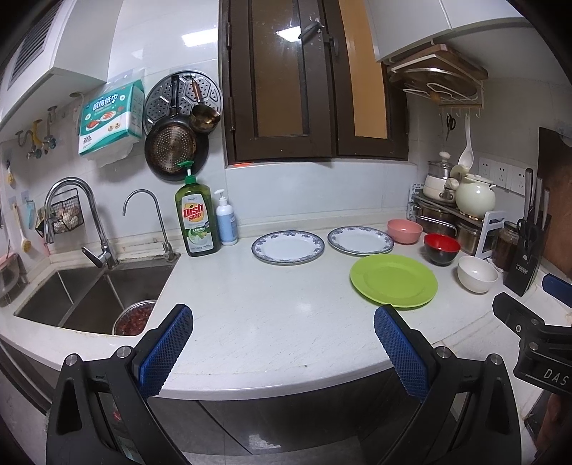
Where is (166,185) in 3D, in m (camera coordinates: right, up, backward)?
(-0.400, 0.194, -0.656)

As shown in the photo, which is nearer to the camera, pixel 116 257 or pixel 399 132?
pixel 116 257

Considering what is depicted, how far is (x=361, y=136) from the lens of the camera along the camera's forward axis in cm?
76.3

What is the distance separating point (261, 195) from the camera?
730 millimetres

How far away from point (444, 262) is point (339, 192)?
0.436 m

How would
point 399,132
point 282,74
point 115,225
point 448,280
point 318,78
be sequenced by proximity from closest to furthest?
point 448,280, point 318,78, point 282,74, point 115,225, point 399,132

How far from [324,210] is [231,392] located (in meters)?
0.660

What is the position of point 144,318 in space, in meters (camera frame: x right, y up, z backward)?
(-0.440, -0.239, -0.565)

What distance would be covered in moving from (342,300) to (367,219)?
472 millimetres

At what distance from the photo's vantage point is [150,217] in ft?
2.266

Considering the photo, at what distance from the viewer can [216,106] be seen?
0.574 m

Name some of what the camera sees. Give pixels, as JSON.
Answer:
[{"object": "sink", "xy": [89, 297]}]

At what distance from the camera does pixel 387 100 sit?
2.319 ft

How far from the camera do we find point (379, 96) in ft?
2.295

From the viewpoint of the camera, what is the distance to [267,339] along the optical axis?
354 millimetres

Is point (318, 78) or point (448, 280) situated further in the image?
point (318, 78)

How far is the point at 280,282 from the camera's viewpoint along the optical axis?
0.513 meters

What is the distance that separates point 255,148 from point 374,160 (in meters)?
0.453
